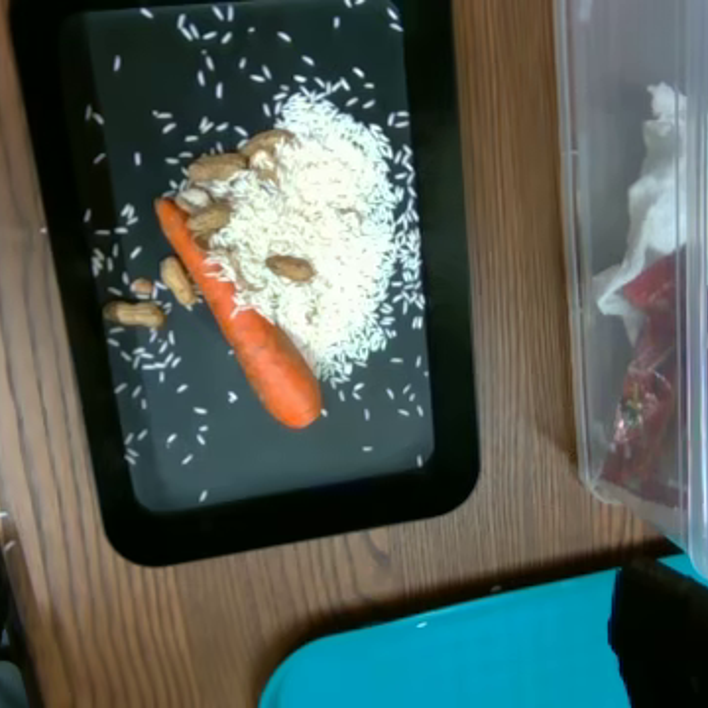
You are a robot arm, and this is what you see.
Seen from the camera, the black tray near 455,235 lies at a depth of 336 millimeters.
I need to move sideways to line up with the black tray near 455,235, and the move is 76 millimeters right.
